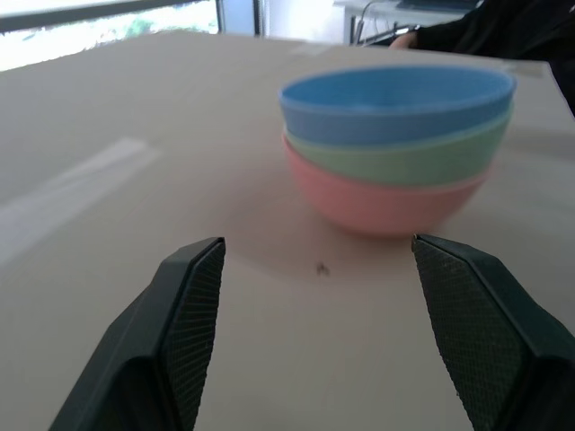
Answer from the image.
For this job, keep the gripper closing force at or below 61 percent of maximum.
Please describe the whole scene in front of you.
I'm looking across a pale table where blue, green and pink bowls are nested together in a stack. My two gripper fingers reach in from the bottom corners. In the blurry background, part of a person in dark clothing is at the far side of the table.
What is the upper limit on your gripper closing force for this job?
61 percent of maximum.
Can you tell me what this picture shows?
It shows a stack of coloured bowls on a pale tabletop, with my two gripper fingers in the foreground.
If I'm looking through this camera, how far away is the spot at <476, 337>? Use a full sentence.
The estimated depth of the spot at <476, 337> from the camera is 7.0 cm.
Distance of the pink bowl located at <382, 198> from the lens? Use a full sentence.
From the lens, the pink bowl located at <382, 198> is about 20.2 cm away.
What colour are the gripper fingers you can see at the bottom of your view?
The gripper fingers are black.
